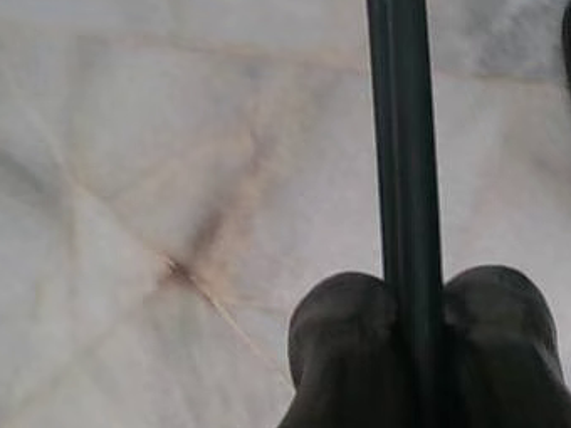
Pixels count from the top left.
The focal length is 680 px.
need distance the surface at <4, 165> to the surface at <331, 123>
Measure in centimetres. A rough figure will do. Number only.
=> 36
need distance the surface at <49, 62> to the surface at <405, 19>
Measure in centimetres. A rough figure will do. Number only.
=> 65
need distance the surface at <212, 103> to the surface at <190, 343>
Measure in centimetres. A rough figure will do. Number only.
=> 24
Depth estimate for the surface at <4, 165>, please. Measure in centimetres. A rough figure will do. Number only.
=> 74
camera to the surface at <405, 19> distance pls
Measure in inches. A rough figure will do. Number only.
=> 3
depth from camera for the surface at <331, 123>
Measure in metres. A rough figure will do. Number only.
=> 0.61
